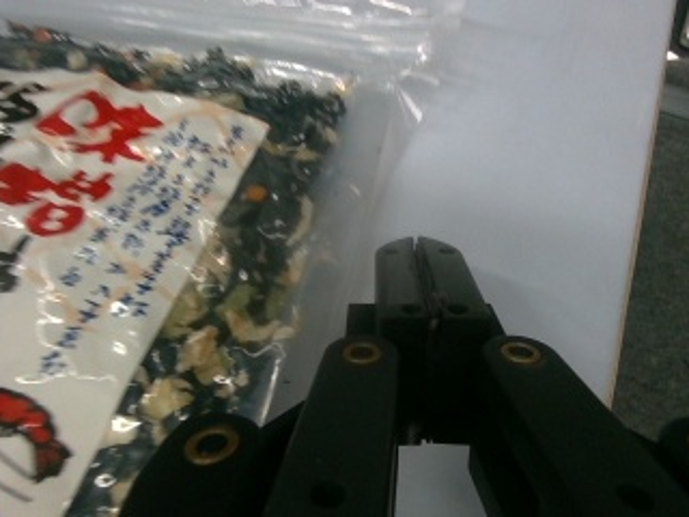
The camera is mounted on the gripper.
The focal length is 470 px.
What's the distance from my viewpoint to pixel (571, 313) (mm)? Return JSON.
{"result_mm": 122}
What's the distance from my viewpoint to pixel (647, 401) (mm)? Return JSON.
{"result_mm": 752}
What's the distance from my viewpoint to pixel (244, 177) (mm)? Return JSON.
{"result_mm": 121}
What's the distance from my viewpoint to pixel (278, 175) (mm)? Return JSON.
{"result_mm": 126}
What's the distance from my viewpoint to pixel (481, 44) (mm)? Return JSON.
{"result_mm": 167}
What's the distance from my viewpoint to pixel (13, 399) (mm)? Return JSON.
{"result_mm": 87}
